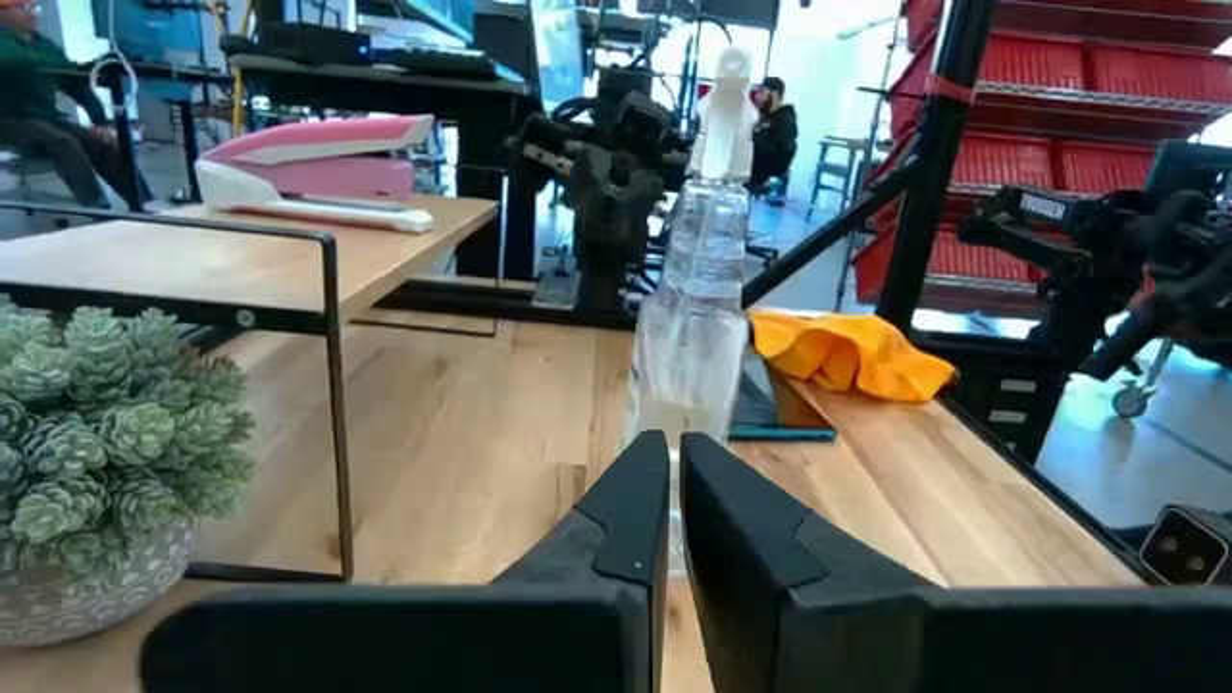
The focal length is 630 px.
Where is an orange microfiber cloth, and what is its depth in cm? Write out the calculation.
Pixel: (840, 353)
Edge pixels: (844, 390), (856, 316)
Apparent span = √((856 − 844)² + (390 − 316)²) = 75 px
Real span ≈ 8.3 cm
Depth = focal length × real span ÷ apparent span = 630 × 8.3 ÷ 75 = 69.7 cm
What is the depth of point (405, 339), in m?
0.648
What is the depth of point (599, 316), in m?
0.744
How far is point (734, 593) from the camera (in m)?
0.072
